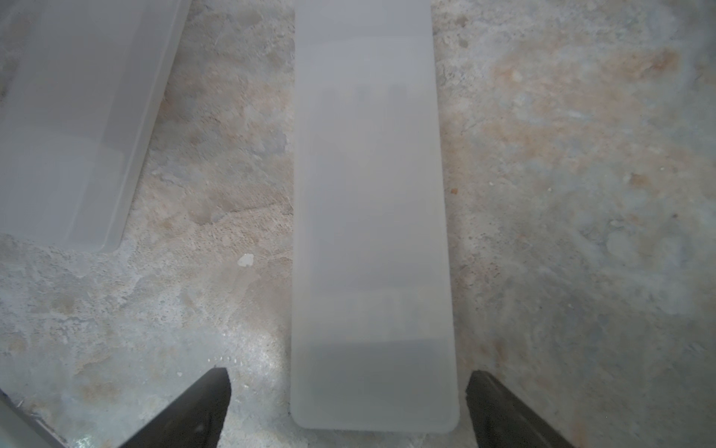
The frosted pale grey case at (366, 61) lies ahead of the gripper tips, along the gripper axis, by 10 cm.
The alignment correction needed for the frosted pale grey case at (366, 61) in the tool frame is 1 cm to the right and 11 cm up.
